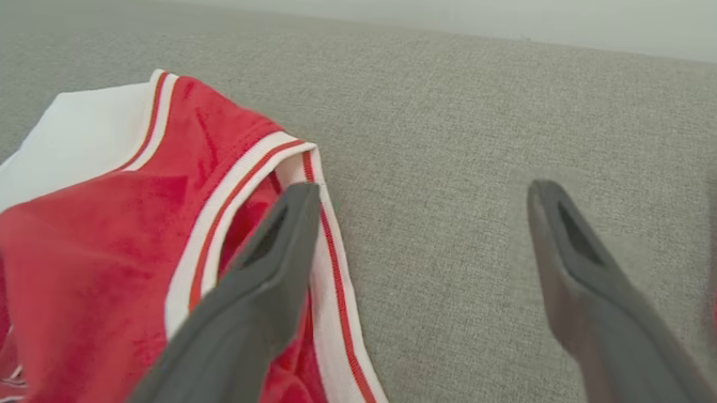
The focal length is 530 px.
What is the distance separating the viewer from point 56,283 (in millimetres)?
168

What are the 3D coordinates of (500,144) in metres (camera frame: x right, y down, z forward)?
(0.079, -0.031, 0.285)

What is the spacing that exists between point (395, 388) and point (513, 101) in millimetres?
187

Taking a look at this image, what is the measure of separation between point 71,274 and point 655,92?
1.042 feet

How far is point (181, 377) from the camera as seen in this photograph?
71 millimetres

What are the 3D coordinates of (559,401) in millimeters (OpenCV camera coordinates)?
(74, 74, 194)

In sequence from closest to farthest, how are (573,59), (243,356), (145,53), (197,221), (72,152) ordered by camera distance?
(243,356)
(197,221)
(72,152)
(573,59)
(145,53)

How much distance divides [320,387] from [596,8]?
44.3 cm

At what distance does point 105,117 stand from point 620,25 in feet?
1.489

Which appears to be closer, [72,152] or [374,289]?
[374,289]

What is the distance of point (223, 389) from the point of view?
0.072m

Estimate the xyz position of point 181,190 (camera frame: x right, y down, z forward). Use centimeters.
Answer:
(-6.9, -0.5, 22.0)

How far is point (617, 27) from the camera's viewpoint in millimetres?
480

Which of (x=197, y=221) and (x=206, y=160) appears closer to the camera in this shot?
(x=197, y=221)

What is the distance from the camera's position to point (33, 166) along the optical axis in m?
0.257

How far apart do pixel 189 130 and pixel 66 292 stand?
92 mm

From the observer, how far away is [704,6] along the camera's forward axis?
0.428m

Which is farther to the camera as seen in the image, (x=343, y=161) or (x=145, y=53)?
(x=145, y=53)

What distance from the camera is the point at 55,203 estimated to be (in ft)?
0.662

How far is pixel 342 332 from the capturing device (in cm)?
21.8

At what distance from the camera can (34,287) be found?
0.545ft

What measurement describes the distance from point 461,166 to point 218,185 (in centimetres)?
12.5

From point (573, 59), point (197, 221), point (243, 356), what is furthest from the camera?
point (573, 59)
